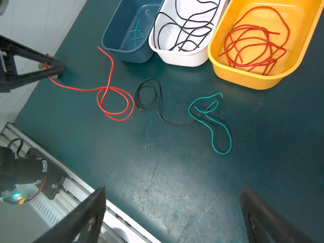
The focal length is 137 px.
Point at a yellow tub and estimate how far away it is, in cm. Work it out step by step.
Position in the image: (245, 80)
Endpoints: (221, 18), (305, 51)
Size in pixels = √((305 - 221)² + (51 - 18)²) = 90 px
Physical size ≈ 16.7 cm
Distance from the camera = focal length · physical size / size in pixels = 137 · 16.7 / 90 = 25.4 cm
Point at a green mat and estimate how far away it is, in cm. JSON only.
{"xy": [182, 168], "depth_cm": 29.6}
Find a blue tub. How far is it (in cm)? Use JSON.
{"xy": [127, 55], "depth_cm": 38.2}
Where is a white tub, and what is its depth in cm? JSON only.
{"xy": [182, 58], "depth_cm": 32.6}
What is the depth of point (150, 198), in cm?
29.8
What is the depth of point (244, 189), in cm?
9.2
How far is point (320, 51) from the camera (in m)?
0.280
